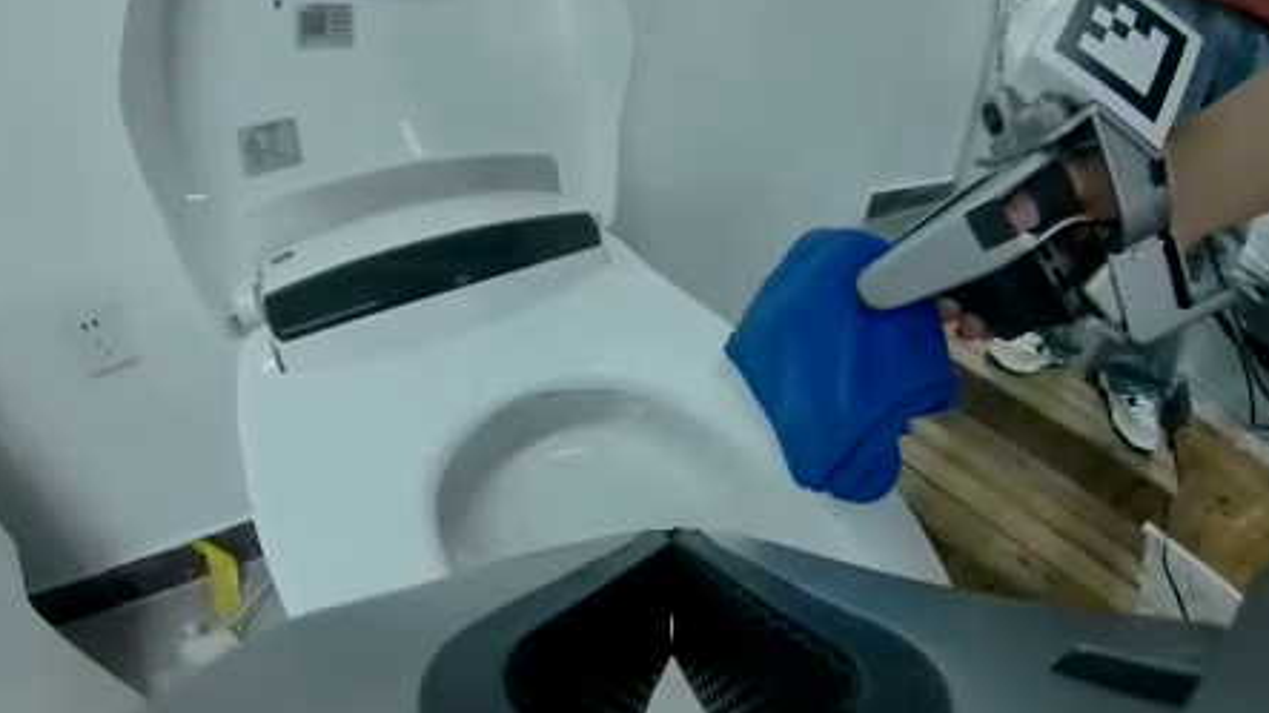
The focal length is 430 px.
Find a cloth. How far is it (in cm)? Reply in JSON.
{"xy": [840, 367], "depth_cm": 20.8}
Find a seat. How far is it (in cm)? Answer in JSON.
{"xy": [419, 410], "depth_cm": 28.4}
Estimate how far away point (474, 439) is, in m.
0.309
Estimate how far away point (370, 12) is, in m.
0.293
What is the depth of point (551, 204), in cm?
44.5
